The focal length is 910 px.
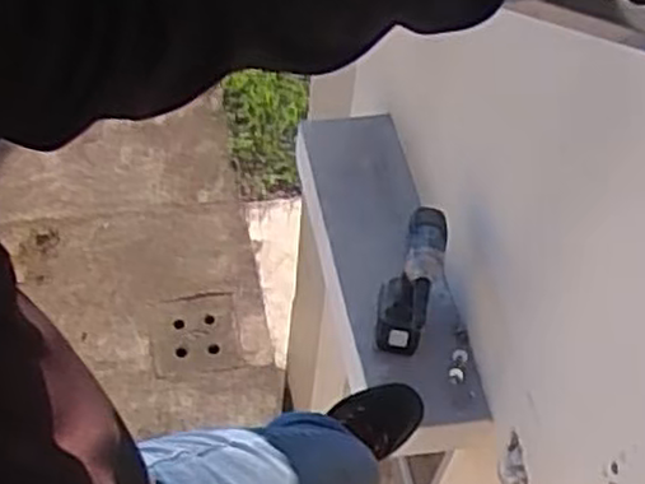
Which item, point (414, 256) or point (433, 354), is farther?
point (433, 354)

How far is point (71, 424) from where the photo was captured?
27.3 cm

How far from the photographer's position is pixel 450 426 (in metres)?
1.49

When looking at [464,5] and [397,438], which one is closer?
[464,5]

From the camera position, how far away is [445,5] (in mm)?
284

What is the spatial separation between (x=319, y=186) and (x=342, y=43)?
1.55 metres

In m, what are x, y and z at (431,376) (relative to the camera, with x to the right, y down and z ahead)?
(0.185, 0.227, 1.535)

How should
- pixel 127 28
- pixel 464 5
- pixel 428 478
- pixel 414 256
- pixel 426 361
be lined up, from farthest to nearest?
pixel 428 478
pixel 426 361
pixel 414 256
pixel 464 5
pixel 127 28

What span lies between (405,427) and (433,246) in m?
0.29

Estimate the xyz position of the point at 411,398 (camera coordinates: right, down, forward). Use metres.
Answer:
(0.142, 0.248, 1.446)

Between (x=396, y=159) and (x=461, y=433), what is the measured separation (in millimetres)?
559

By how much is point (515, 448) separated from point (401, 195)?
1.805ft

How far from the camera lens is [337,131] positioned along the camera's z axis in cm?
184.6

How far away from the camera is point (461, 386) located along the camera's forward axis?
59.51 inches

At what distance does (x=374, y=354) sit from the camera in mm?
1552

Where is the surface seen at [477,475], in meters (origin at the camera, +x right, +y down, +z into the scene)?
(0.366, 0.550, 2.142)

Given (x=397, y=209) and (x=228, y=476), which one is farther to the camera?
(x=397, y=209)

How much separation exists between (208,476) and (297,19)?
1.677 feet

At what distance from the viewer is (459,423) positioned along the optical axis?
58.68 inches

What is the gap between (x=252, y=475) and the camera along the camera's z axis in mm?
730

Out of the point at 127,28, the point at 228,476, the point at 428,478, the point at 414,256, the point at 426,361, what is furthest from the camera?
the point at 428,478

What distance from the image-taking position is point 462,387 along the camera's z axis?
151.0 cm

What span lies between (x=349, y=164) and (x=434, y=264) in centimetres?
48.4
